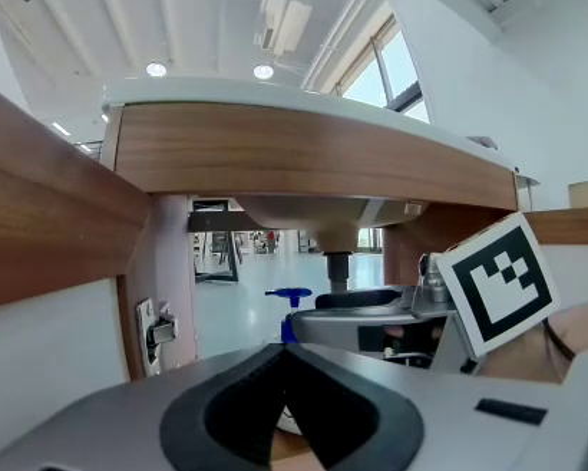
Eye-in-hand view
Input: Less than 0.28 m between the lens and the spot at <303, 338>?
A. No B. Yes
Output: B. Yes
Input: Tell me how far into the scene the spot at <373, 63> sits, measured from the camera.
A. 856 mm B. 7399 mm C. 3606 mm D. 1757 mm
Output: C. 3606 mm
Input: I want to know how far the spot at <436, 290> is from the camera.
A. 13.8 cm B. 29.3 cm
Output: A. 13.8 cm
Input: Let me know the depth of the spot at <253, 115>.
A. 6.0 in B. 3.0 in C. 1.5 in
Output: A. 6.0 in
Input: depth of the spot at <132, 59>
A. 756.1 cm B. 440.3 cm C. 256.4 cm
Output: B. 440.3 cm
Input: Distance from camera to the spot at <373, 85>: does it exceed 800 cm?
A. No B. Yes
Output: A. No
